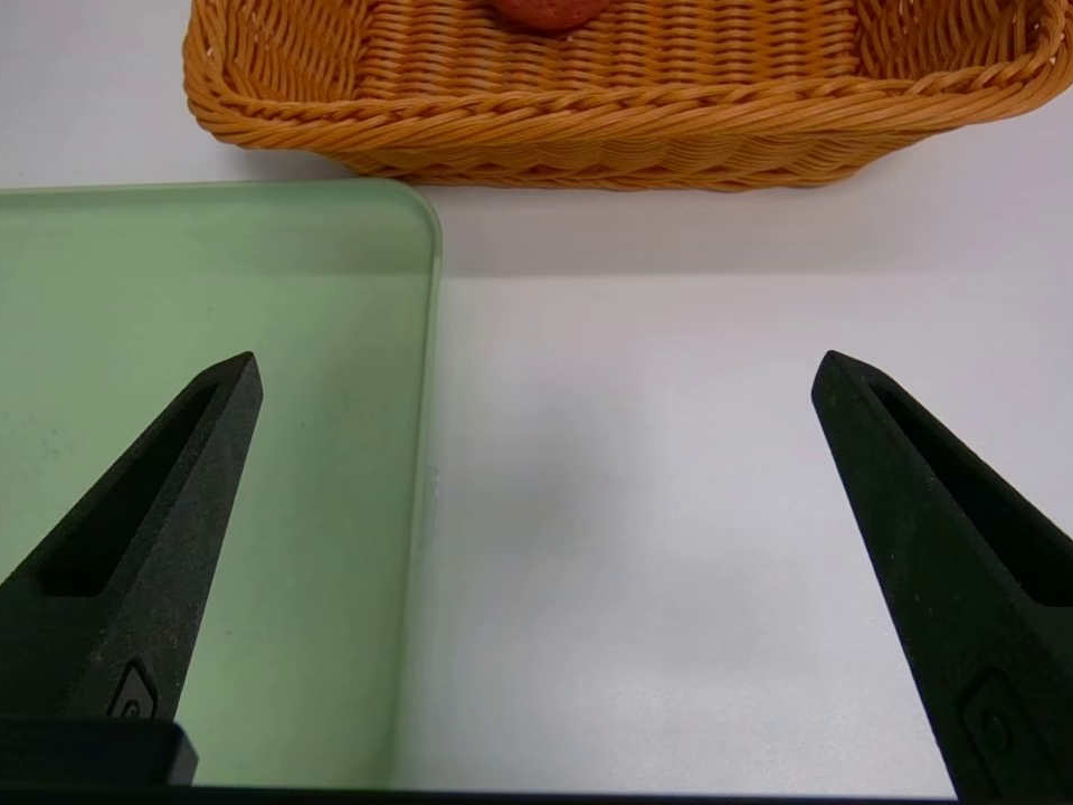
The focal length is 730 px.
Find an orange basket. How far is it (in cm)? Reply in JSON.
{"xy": [702, 93], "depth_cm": 22.8}
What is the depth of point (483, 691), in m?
0.266
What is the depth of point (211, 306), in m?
0.329
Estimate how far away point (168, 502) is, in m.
0.082
